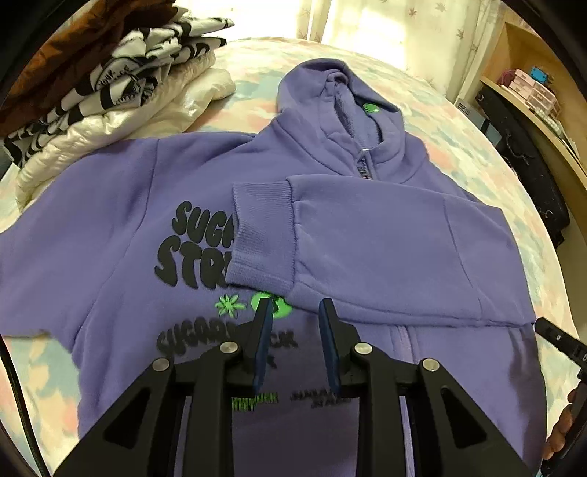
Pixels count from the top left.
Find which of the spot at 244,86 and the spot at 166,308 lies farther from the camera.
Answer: The spot at 244,86.
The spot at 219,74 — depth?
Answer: Around 25.0 cm.
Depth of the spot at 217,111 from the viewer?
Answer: Around 27.5 cm.
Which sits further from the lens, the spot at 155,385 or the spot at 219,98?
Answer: The spot at 219,98.
